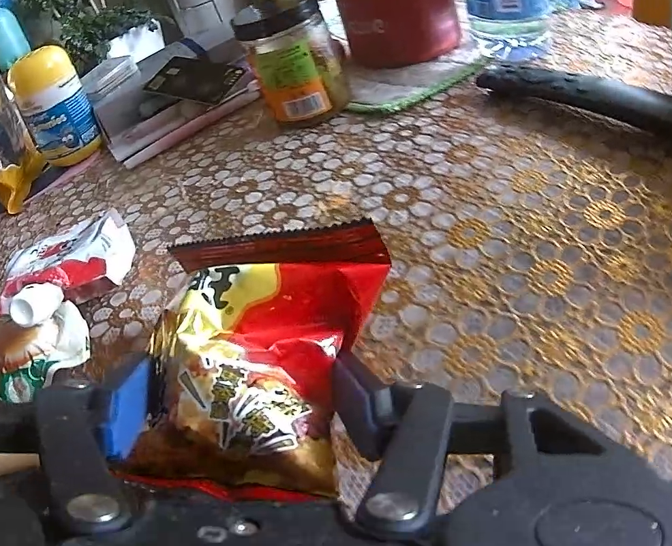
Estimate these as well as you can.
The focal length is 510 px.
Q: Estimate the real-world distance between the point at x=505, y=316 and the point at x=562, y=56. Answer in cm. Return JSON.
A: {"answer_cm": 24.0}
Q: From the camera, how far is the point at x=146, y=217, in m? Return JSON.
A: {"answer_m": 0.298}
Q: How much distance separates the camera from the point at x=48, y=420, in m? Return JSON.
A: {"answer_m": 0.073}
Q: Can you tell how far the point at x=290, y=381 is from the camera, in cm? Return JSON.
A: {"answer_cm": 12.4}
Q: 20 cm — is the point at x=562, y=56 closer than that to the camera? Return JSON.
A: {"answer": false}
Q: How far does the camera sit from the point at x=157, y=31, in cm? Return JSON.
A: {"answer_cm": 136.8}
